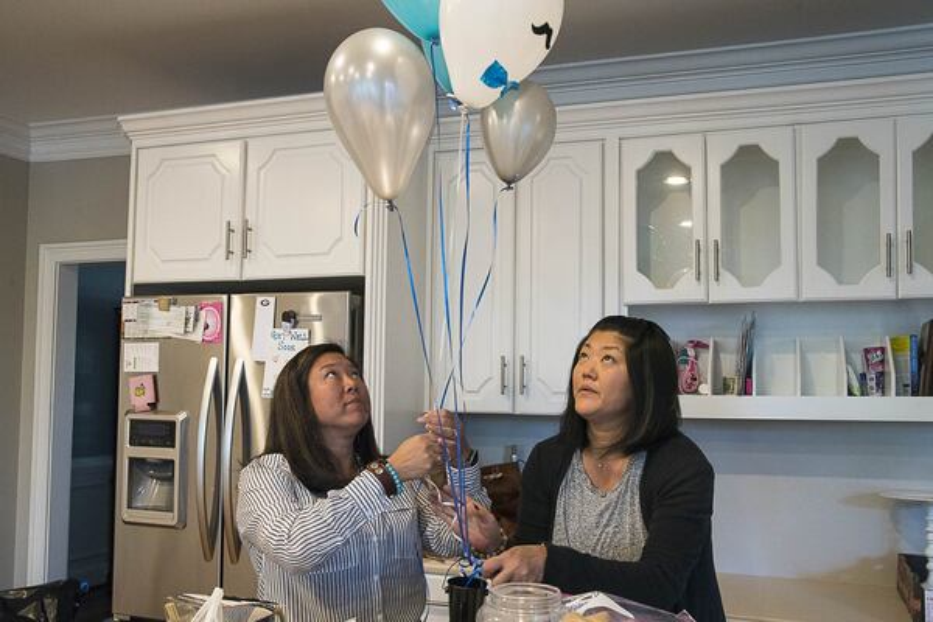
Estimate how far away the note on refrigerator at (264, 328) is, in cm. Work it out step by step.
Opposite edges: (266, 295), (260, 361)
Physical span ≈ 22.1 cm
Apparent span = √((266 − 260)² + (361 − 295)²) = 66 px
Focal length ≈ 840 px
Distance = focal length × physical span / apparent span = 840 × 22.1 / 66 = 281.3 cm
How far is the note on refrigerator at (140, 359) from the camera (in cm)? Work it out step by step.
Opposite edges: (121, 357), (159, 357)
Physical span ≈ 13.1 cm
Apparent span = 159 − 121 = 38 px
Distance = focal length × physical span / apparent span = 840 × 13.1 / 38 = 289.6 cm
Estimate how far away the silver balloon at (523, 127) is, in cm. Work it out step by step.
Opposite edges: (519, 83), (519, 182)
Physical span ≈ 19.5 cm
Apparent span = 182 − 83 = 99 px
Distance = focal length × physical span / apparent span = 840 × 19.5 / 99 = 165.5 cm
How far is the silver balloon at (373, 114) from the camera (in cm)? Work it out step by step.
Opposite edges: (383, 27), (383, 200)
Physical span ≈ 28.7 cm
Apparent span = 200 − 27 = 173 px
Distance = focal length × physical span / apparent span = 840 × 28.7 / 173 = 139.4 cm
